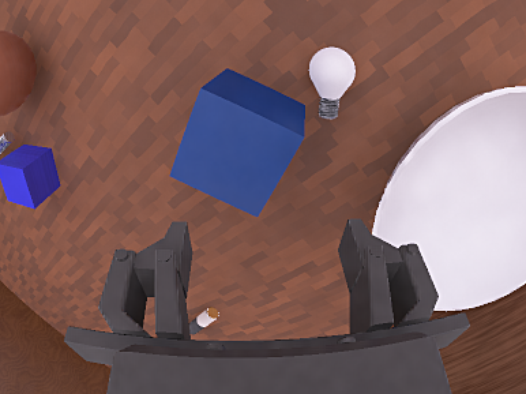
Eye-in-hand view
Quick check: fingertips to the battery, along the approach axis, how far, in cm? approximately 6.3 cm
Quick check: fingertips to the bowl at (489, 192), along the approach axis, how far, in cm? approximately 5.6 cm
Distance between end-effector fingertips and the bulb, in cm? approximately 8.9 cm
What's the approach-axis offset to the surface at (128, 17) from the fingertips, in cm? approximately 12.5 cm
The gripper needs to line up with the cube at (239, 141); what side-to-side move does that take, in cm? 1.1 cm to the left
